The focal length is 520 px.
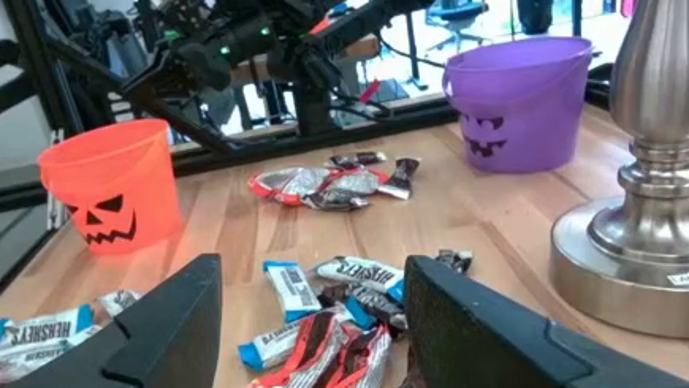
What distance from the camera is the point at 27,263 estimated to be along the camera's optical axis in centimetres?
55.8

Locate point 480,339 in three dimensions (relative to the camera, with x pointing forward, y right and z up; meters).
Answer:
(0.078, 0.020, -0.021)

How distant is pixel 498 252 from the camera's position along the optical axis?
431 mm

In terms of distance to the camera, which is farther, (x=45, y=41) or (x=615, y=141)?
(x=45, y=41)

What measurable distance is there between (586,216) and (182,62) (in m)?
0.433

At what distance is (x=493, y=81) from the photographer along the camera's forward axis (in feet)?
1.718

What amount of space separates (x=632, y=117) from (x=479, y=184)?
0.232m

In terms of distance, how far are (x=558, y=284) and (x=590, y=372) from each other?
33.4cm

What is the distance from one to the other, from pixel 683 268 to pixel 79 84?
0.746 m

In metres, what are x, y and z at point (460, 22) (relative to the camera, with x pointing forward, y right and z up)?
(3.895, 0.830, 1.251)

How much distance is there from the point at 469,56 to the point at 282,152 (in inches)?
11.72

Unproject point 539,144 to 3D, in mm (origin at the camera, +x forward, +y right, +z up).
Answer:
(551, 195, 50)

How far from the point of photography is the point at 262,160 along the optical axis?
771mm

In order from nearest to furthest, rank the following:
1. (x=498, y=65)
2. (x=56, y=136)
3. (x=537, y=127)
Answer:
(x=537, y=127) → (x=498, y=65) → (x=56, y=136)

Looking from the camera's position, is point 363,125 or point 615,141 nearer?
point 615,141

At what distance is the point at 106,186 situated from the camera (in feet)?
1.640

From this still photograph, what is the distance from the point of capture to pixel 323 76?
0.724 m

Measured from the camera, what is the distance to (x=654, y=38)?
11.93 inches

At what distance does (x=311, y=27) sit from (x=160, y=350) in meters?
0.683

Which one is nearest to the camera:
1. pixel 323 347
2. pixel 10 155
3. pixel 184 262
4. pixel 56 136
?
pixel 323 347

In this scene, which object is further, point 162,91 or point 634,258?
point 162,91

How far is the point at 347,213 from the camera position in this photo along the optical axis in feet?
1.774

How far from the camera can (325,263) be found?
432mm
